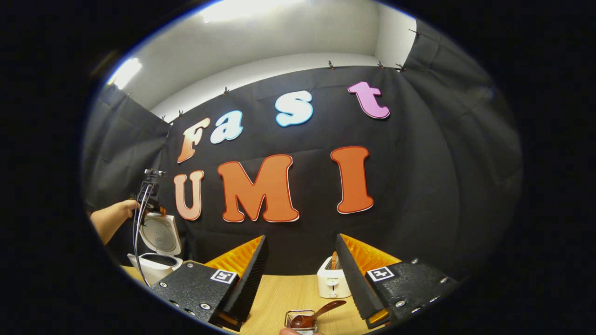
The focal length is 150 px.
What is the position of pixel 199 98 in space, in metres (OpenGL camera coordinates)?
(-0.917, 0.744, -0.984)

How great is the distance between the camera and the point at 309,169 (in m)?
0.612

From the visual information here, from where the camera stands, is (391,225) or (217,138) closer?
(391,225)

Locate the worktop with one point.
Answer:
[279, 293]

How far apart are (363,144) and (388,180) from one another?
218 mm

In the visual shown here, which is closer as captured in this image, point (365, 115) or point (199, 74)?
point (365, 115)

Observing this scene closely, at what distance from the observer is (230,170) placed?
648mm

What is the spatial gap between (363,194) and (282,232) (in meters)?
0.388

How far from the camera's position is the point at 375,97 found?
0.711 metres

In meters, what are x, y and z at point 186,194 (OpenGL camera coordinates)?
(-0.646, -0.157, -0.661)

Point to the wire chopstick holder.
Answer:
[300, 320]

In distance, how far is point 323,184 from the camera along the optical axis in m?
0.599

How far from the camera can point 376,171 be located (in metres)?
0.593

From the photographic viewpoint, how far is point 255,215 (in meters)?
0.594

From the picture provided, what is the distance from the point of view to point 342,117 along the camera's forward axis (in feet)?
2.204

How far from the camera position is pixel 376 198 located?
1.878 feet

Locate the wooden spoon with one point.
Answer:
(334,305)

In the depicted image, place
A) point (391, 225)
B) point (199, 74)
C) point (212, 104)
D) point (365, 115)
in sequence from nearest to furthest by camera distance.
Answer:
point (391, 225), point (365, 115), point (212, 104), point (199, 74)

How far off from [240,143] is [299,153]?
1.020 ft

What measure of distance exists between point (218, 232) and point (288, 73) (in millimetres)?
1205
